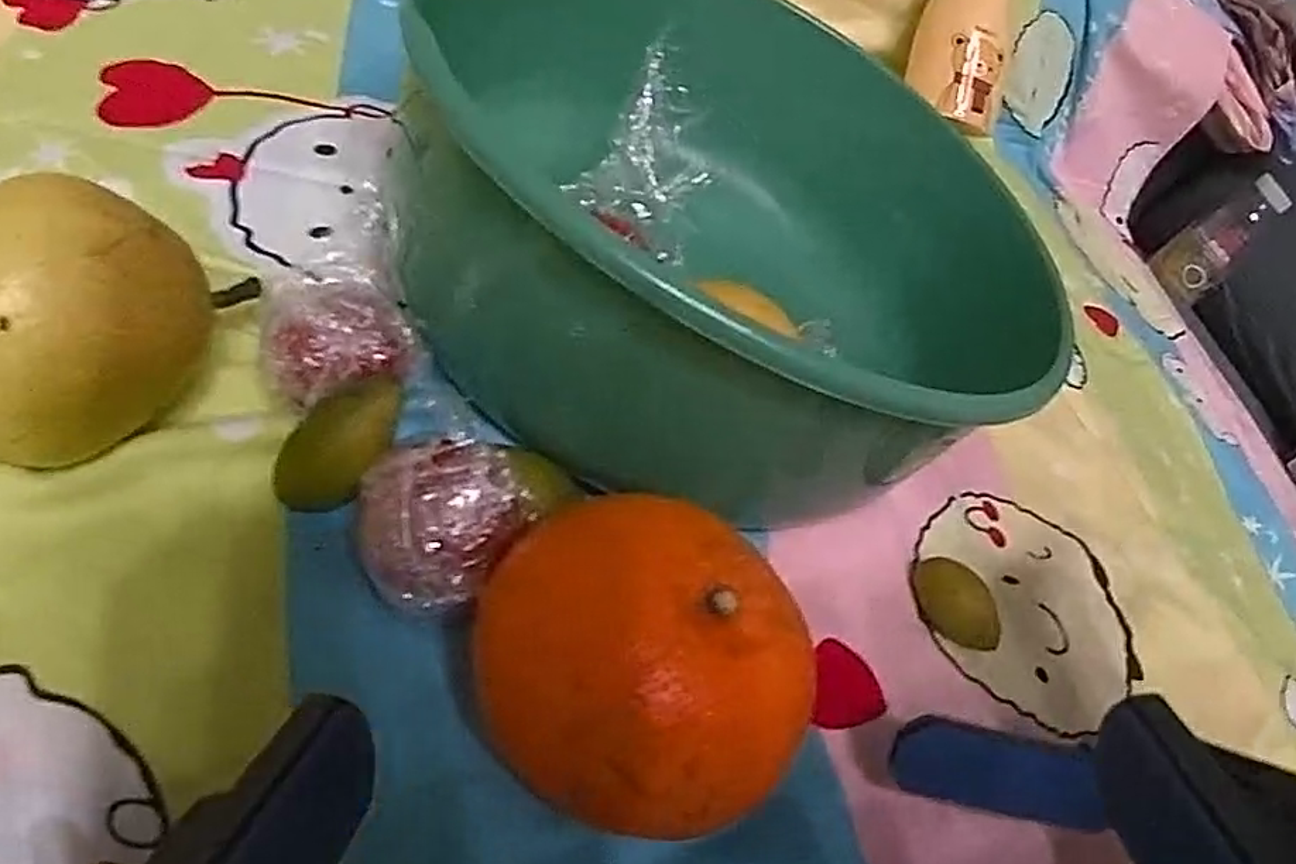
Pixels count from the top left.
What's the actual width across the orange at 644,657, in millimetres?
61
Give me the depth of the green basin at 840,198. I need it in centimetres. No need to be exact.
31
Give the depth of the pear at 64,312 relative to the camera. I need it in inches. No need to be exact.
4
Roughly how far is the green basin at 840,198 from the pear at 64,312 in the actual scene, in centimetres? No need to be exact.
26
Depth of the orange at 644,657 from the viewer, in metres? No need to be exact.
0.13
